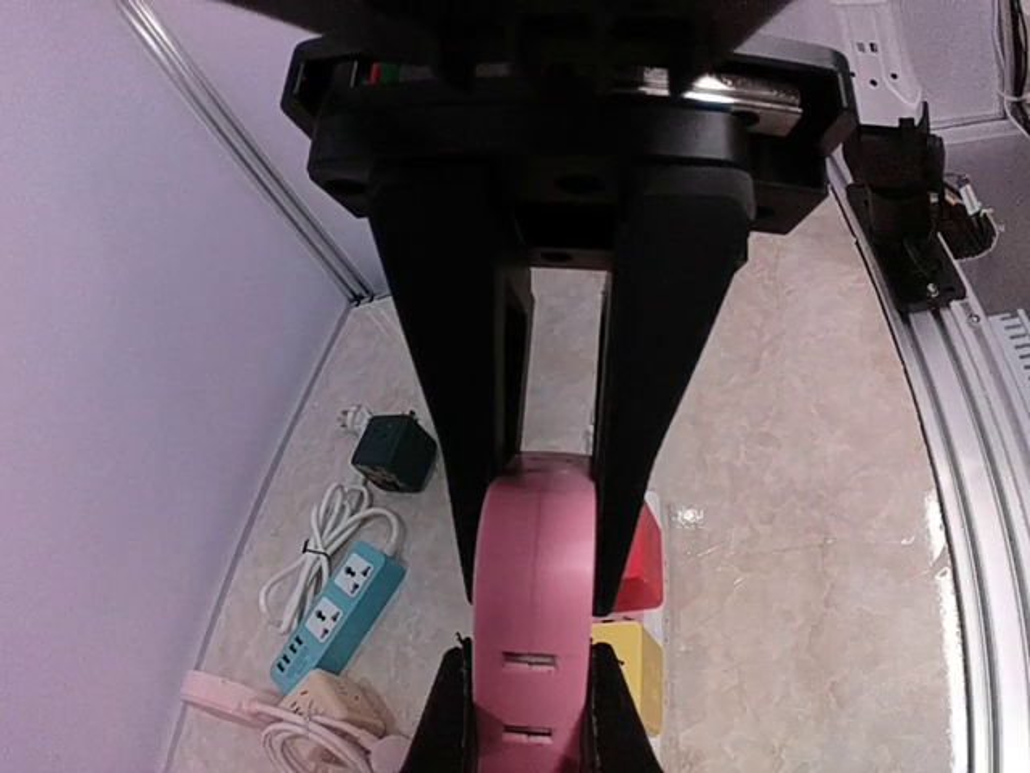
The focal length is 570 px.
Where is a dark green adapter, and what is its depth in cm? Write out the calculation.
Pixel: (395, 453)
Edge pixels: (363, 435), (433, 468)
Apparent size = √((433 − 363)² + (468 − 435)²) = 77 px
Actual size ≈ 7.6 cm
Depth = focal length × actual size / apparent size = 570 × 7.6 / 77 = 56.3 cm
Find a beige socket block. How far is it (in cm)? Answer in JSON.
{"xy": [330, 704], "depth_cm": 36.3}
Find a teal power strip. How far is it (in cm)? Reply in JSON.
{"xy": [335, 612], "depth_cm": 45.3}
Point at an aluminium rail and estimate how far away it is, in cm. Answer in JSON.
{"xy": [950, 403], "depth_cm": 34.3}
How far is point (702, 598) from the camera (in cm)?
35.6
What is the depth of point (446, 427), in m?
0.09
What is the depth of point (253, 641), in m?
0.52
